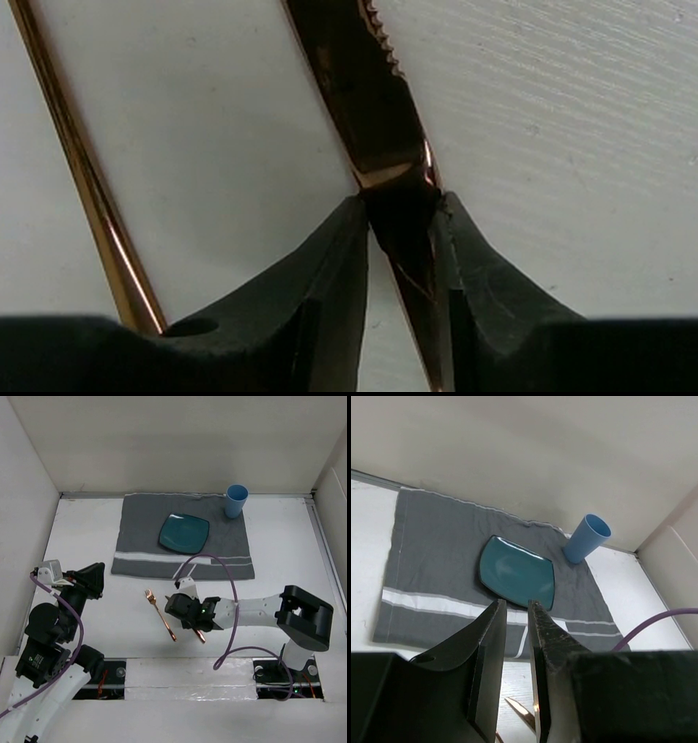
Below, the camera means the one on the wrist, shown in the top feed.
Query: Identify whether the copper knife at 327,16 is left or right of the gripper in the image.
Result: Left.
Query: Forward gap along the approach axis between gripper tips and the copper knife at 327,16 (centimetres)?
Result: Roughly 2.4 centimetres.
